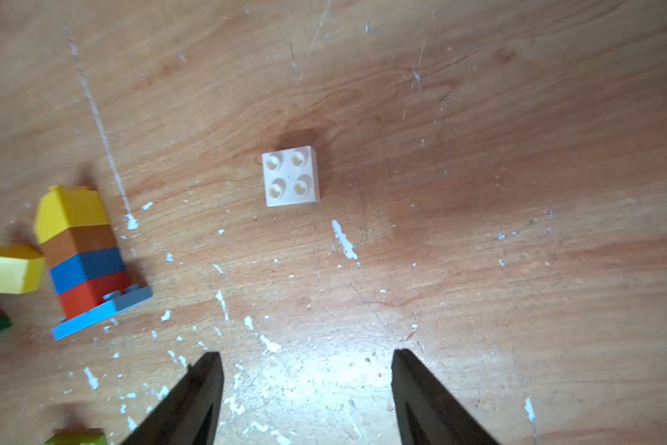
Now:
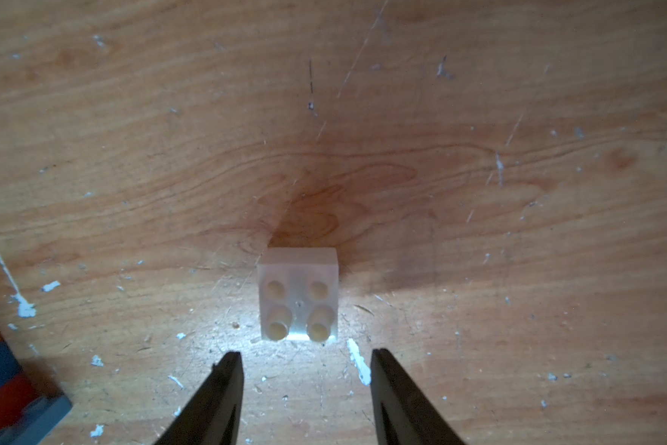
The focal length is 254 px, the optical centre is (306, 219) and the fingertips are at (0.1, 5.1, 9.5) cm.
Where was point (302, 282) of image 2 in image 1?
[289, 160]
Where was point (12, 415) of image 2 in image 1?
[120, 288]
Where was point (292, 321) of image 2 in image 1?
[285, 189]
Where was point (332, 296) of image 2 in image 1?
[308, 166]
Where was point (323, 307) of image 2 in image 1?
[303, 176]
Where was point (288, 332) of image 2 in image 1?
[283, 196]
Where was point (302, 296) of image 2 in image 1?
[290, 170]
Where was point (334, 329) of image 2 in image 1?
[312, 193]
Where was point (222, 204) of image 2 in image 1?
[245, 135]
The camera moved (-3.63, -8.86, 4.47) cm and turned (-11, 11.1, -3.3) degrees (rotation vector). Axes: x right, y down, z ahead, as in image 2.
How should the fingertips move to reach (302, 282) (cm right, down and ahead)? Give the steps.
Match in image 1: (289, 160)
Lens distortion: small
Corrected for the turn = (289, 160) rotated by (11, -11.1, 3.3) degrees = (241, 100)
Parallax in y = 100 - 282 = -182 px
Pixels from centre = 100 - 219 = -119 px
Depth = (focal length · move down - pixels from centre · move ahead) / parallax = (254 · (-8.86) - (-119) · 4.47) / (-182) = (-2250.44 - (-531.93)) / (-182) = -1718.51 / (-182) = 9.4 cm
Right of the camera ≈ -0.1 cm
Down from the camera ≈ 2.2 cm
From the fingertips = (right, down, depth) - fingertips = (-0.1, 2.2, 9.4) - (0.1, 5.1, 9.5) = (-0.2, -2.9, -0.1) cm
If I closed now, would that point be between the fingertips? no
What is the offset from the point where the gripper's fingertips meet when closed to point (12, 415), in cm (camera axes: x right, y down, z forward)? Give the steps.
Match in image 1: (120, 288)
Lens distortion: small
Corrected for the turn = (120, 288) rotated by (11, -11.1, 3.3) degrees = (36, 232)
Parallax in y = 232 - 415 = -183 px
Pixels from centre = 232 - 219 = 13 px
Depth = (focal length · move down - pixels from centre · move ahead) / parallax = (254 · (-8.86) - 13 · 4.47) / (-183) = (-2250.44 - 58.11) / (-183) = -2308.55 / (-183) = 12.6 cm
Right of the camera ≈ -14.6 cm
Down from the camera ≈ 9.1 cm
From the fingertips = (right, down, depth) - fingertips = (-14.6, 9.1, 12.6) - (0.1, 5.1, 9.5) = (-14.7, 4.0, 3.1) cm
If I closed now, would that point be between the fingertips? no
